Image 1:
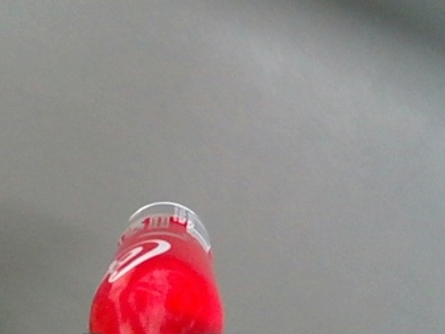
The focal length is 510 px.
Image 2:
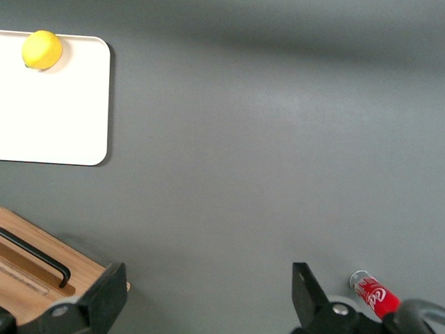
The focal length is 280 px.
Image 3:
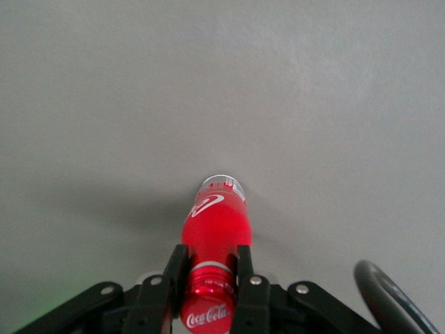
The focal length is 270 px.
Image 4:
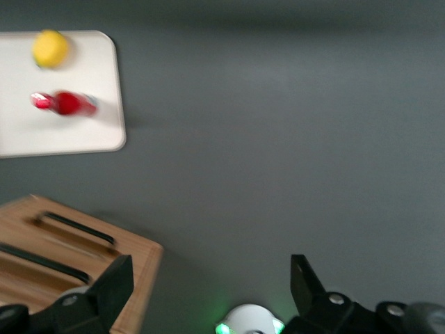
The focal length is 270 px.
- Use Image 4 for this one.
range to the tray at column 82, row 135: 0.619 meters
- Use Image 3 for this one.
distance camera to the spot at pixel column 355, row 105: 0.283 meters
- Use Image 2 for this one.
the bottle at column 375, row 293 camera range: 0.544 meters
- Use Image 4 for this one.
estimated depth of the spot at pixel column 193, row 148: 0.654 meters
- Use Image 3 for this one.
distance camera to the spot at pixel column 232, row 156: 0.293 meters
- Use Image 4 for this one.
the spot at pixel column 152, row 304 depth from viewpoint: 0.715 meters
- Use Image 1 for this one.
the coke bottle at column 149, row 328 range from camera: 0.148 meters
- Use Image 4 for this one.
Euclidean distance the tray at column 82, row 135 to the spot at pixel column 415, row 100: 0.837 meters
